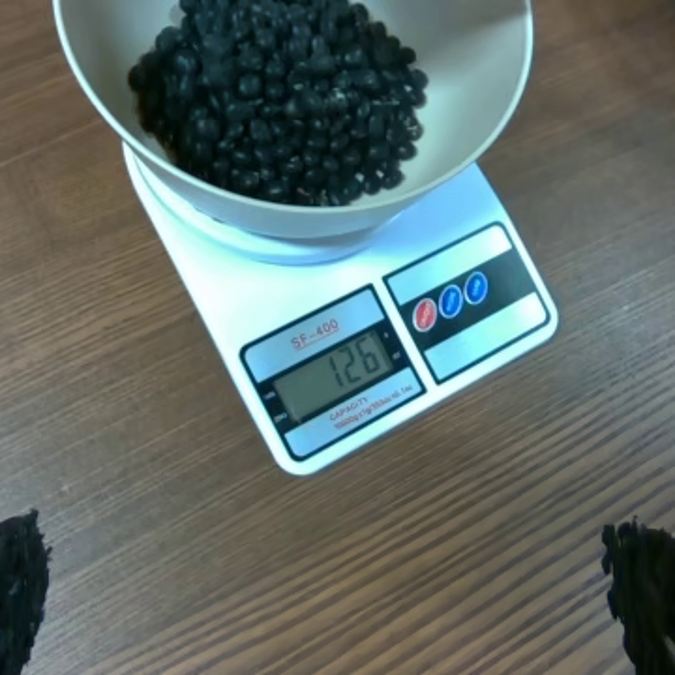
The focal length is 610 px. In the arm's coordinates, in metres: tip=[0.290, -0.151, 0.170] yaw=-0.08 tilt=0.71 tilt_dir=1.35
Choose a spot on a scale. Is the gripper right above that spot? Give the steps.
Scale: pixel (364, 321)
Where the gripper would land: (291, 512)
Offset right in the image ≈ 0.029 m
Offset up in the image ≈ 0.084 m
Image right, in the arm's axes = (cos(yaw), sin(yaw)) = (cos(-0.08), sin(-0.08)) = (0.997, -0.080)
Image up, in the arm's axes = (-sin(yaw), cos(yaw)) = (0.080, 0.997)
Move = offset right × image right + offset up × image up = 0.029 × (0.997, -0.080) + 0.084 × (0.080, 0.997) = (0.036, 0.081) m
Goal = tip + move = (0.290, -0.151) + (0.036, 0.081) = (0.326, -0.070) m
Distance to move = √(0.036² + 0.081²) = 0.089 m
Lined up (within 0.02 m)? 0.089 ≥ 0.02, so no
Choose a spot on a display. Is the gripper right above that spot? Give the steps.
Display: pixel (347, 366)
Where the gripper would land: (291, 512)
Offset right in the image ≈ 0.022 m
Offset up in the image ≈ 0.063 m
Image right, in the arm's axes = (cos(yaw), sin(yaw)) = (cos(-0.08), sin(-0.08)) = (0.997, -0.080)
Image up, in the arm's axes = (-sin(yaw), cos(yaw)) = (0.080, 0.997)
Move = offset right × image right + offset up × image up = 0.022 × (0.997, -0.080) + 0.063 × (0.080, 0.997) = (0.027, 0.061) m
Goal = tip + move = (0.290, -0.151) + (0.027, 0.061) = (0.317, -0.090) m
Distance to move = √(0.027² + 0.061²) = 0.067 m
Lined up (within 0.02 m)? 0.067 ≥ 0.02, so no
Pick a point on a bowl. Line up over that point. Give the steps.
Bowl: pixel (467, 36)
Where the gripper would land: (291, 512)
Offset right in the image ≈ 0.065 m
Offset up in the image ≈ 0.197 m
Image right, in the arm's axes = (cos(yaw), sin(yaw)) = (cos(-0.08), sin(-0.08)) = (0.997, -0.080)
Image up, in the arm's axes = (-sin(yaw), cos(yaw)) = (0.080, 0.997)
Move = offset right × image right + offset up × image up = 0.065 × (0.997, -0.080) + 0.197 × (0.080, 0.997) = (0.081, 0.191) m
Goal = tip + move = (0.290, -0.151) + (0.081, 0.191) = (0.371, 0.040) m
Distance to move = √(0.081² + 0.191²) = 0.207 m
Lined up already (within 0.02 m)? 0.207 ≥ 0.02, so no
